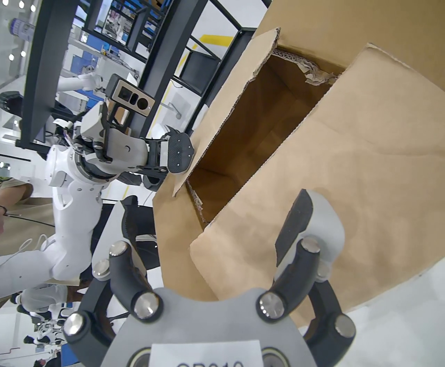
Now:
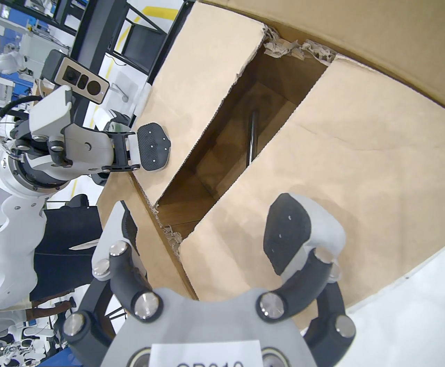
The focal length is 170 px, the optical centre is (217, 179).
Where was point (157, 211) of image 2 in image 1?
[201, 208]
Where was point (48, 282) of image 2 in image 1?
hidden
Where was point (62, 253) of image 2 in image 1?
hidden
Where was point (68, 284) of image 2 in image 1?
hidden
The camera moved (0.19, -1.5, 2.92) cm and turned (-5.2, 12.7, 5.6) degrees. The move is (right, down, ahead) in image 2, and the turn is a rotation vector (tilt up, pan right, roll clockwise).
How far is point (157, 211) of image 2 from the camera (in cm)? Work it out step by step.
Match in image 1: (201, 208)
Lens distortion: small
Corrected for the turn = (201, 208) rotated by (5.2, -12.7, -5.6) degrees = (164, 197)
Shift in y = 197 - 211 = -14 px
Pixels from centre = 197 - 179 = 18 px
Depth = (focal length × move down - pixels from centre × move ahead) / shift = (170 × (-1.5) - 18 × 2.92) / (-14) = (-255 - 52.56) / (-14) = -307.56 / (-14) = 22.0 cm
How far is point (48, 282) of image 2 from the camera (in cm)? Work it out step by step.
Match in image 1: hidden, so can't triangulate
Depth by eye ≈ 52.8 cm
